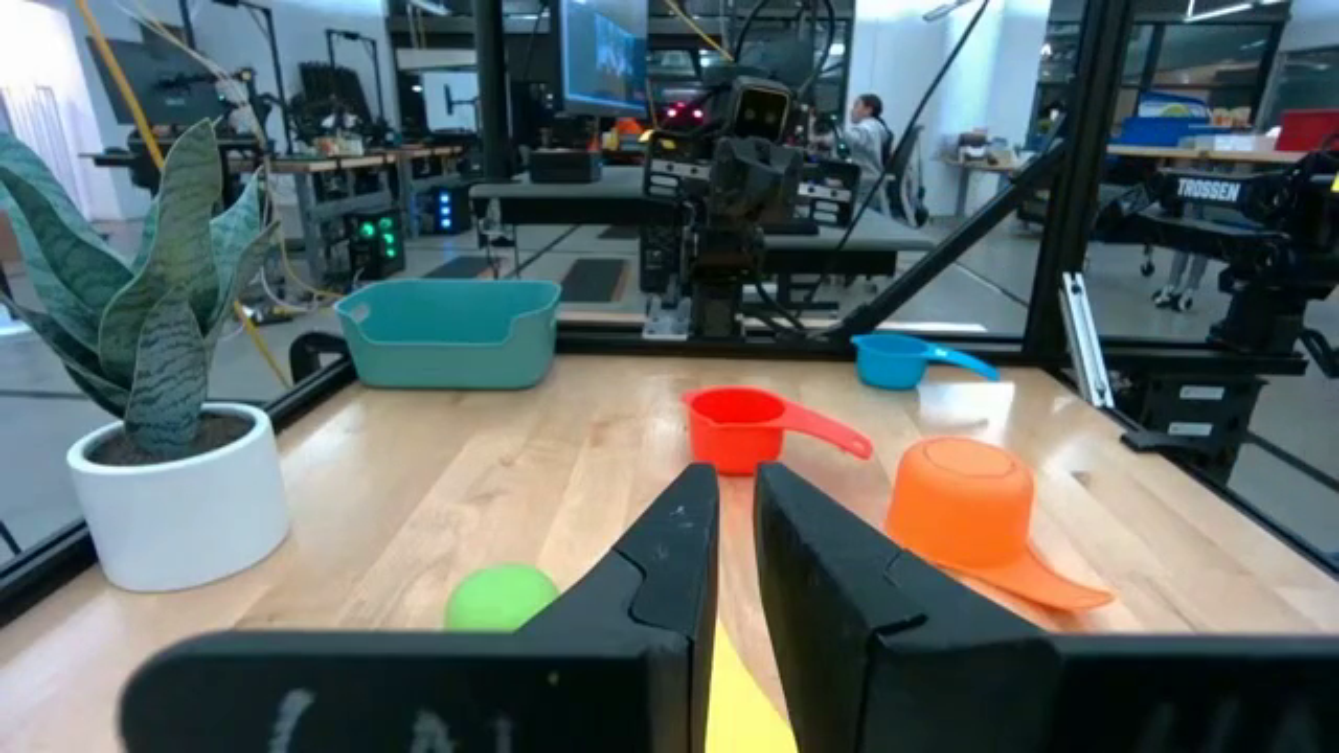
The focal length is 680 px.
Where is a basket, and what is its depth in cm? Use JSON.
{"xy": [398, 321], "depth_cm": 73.3}
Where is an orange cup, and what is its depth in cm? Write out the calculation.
Location: (959, 511)
Edge pixels: (986, 581), (1029, 470)
Apparent span = √((1029 - 986)² + (581 - 470)²) = 119 px
Physical span ≈ 6.9 cm
Depth = focal length × physical span / apparent span = 680 × 6.9 / 119 = 39.4 cm
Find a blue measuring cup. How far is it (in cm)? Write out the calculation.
Location: (894, 356)
Edge pixels: (858, 360), (980, 360)
Apparent span = 980 - 858 = 122 px
Physical span ≈ 11.4 cm
Depth = focal length × physical span / apparent span = 680 × 11.4 / 122 = 63.5 cm
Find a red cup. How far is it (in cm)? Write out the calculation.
Location: (737, 438)
Edge pixels: (689, 430), (856, 430)
Apparent span = 856 - 689 = 167 px
Physical span ≈ 12.2 cm
Depth = focal length × physical span / apparent span = 680 × 12.2 / 167 = 49.7 cm
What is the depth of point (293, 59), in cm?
426.0
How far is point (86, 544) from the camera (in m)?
0.386
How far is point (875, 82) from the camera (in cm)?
421.0
